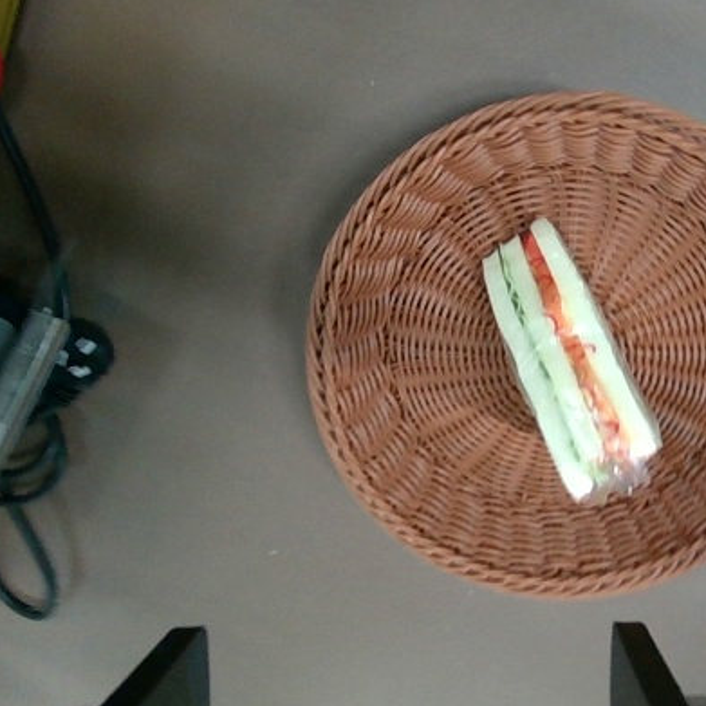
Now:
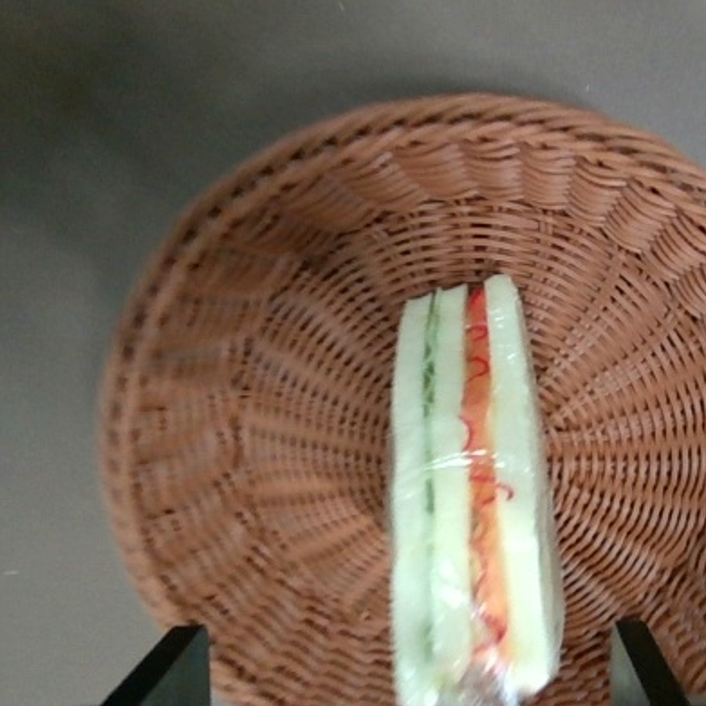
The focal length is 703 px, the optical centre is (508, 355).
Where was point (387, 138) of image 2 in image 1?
[438, 156]
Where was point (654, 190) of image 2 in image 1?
[618, 125]
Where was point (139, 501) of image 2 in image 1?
[355, 452]
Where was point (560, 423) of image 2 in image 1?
[613, 307]
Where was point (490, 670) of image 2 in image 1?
[617, 450]
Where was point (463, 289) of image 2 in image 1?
[516, 238]
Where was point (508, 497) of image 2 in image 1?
[593, 350]
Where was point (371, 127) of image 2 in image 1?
[426, 153]
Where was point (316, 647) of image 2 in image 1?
[501, 526]
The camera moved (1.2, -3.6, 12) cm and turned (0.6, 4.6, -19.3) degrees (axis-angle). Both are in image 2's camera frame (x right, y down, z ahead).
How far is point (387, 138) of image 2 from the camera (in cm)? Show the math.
Same point in image 1: (438, 156)
Lens distortion: small
Corrected for the turn = (438, 156) rotated by (-0.6, -4.6, 19.3) degrees = (451, 141)
Parallax in x = 451 - 387 = 64 px
Pixels from centre = 451 - 508 = -57 px
Depth = (focal length * move right - pixels from centre * move ahead) / parallax = (703 * 1.2 - (-57) * 12) / 64 = (843.6 - (-684)) / 64 = 1527.6 / 64 = 23.9 cm
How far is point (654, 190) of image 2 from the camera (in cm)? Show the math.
Same point in image 1: (618, 125)
Lens distortion: small
Corrected for the turn = (618, 125) rotated by (-0.6, -4.6, 19.3) degrees = (629, 175)
Parallax in x = 629 - 654 = -25 px
Pixels from centre = 629 - 508 = 121 px
Depth = (focal length * move right - pixels from centre * move ahead) / parallax = (703 * 1.2 - 121 * 12) / (-25) = (843.6 - 1452) / (-25) = -608.4 / (-25) = 24.3 cm
